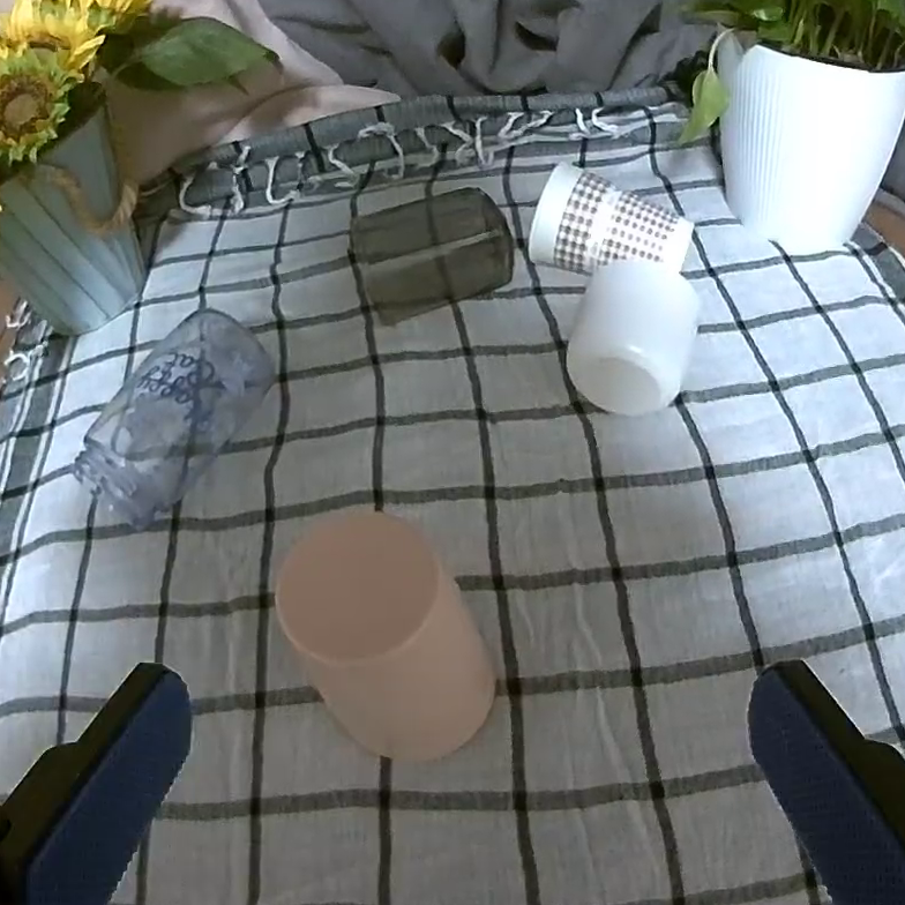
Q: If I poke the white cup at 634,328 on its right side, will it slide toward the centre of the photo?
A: yes
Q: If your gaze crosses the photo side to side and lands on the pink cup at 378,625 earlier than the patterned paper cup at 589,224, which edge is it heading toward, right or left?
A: right
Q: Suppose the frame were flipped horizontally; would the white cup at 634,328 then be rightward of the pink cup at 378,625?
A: no
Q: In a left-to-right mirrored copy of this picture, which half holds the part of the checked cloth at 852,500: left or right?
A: left
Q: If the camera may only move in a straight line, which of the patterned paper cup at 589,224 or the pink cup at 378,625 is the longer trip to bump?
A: the patterned paper cup
